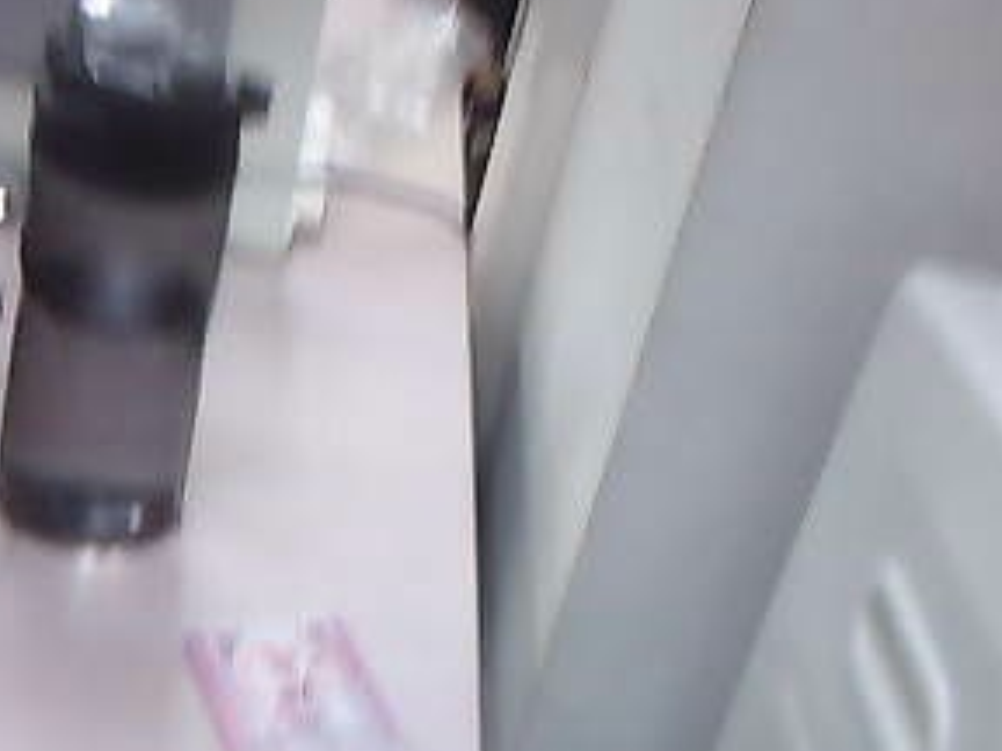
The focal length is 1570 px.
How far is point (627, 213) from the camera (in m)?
0.661
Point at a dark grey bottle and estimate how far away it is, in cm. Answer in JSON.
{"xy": [133, 112], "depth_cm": 53.3}
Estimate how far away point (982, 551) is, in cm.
44.7
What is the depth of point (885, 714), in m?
0.494
